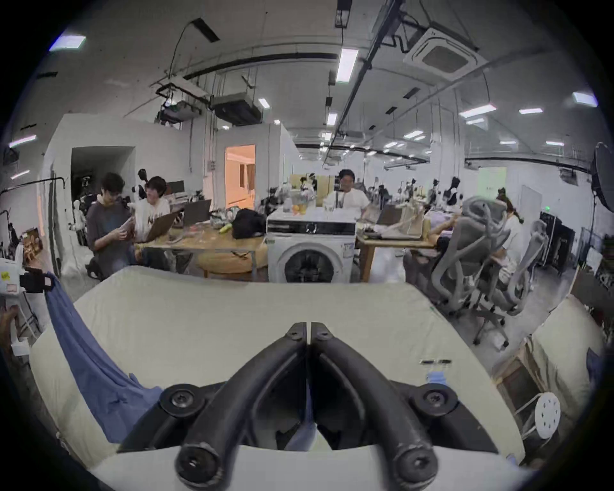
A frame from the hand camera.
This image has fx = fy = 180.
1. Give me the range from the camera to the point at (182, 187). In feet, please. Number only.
14.6
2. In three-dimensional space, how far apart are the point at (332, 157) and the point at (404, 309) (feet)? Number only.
24.5
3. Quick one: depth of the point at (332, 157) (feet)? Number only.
23.0
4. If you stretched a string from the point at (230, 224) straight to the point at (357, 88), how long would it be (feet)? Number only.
15.2
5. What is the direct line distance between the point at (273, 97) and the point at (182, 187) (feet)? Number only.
14.8
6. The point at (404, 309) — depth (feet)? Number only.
2.4
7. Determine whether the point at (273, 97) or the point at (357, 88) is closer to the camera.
point at (357, 88)
